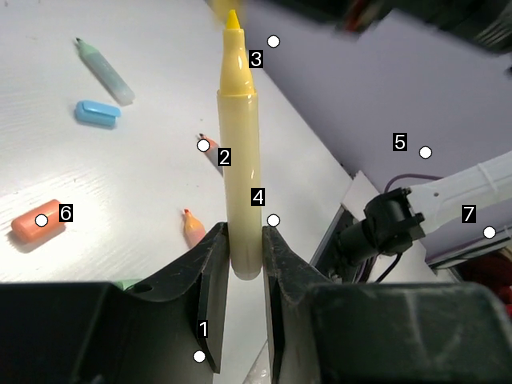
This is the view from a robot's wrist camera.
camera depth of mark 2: 462 millimetres.
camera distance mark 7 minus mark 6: 451 millimetres.
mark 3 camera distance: 752 millimetres.
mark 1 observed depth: 65 millimetres.
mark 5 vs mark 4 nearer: Mark 4.
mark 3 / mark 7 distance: 677 millimetres.
